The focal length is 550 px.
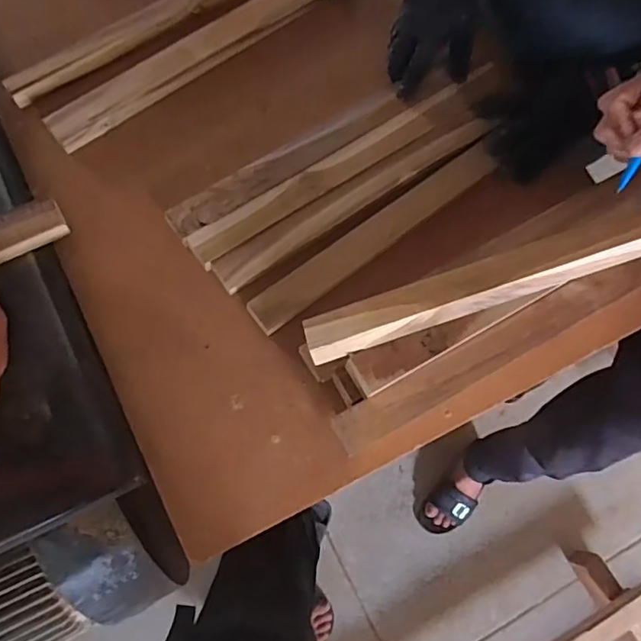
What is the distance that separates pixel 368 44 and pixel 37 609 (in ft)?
3.152

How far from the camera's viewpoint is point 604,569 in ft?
4.301

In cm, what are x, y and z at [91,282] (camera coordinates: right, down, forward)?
(-25.7, -4.2, 61.0)

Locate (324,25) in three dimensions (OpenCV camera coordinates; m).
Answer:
(0.005, -0.390, 0.748)

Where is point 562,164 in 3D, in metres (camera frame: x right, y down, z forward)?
(0.313, -0.202, 0.734)

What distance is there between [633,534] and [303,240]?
1.282 m

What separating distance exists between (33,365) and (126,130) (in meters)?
0.309

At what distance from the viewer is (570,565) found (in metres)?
1.374

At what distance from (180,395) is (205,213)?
213 mm

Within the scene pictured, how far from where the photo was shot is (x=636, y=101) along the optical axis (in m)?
0.484

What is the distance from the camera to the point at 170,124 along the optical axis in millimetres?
688

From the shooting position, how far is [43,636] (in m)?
0.821

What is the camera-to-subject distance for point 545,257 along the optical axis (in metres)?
0.503

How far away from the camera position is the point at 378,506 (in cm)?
134.8

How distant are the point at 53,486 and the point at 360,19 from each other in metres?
0.692

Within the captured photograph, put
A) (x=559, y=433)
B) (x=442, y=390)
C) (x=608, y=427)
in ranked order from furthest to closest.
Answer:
(x=559, y=433)
(x=608, y=427)
(x=442, y=390)

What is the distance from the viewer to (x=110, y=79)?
0.689 metres

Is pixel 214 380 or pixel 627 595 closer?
pixel 214 380

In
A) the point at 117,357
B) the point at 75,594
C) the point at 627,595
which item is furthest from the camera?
the point at 627,595

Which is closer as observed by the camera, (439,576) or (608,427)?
(608,427)

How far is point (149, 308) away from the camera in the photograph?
2.031ft

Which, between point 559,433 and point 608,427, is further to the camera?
point 559,433

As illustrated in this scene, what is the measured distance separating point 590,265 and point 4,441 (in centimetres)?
58.4
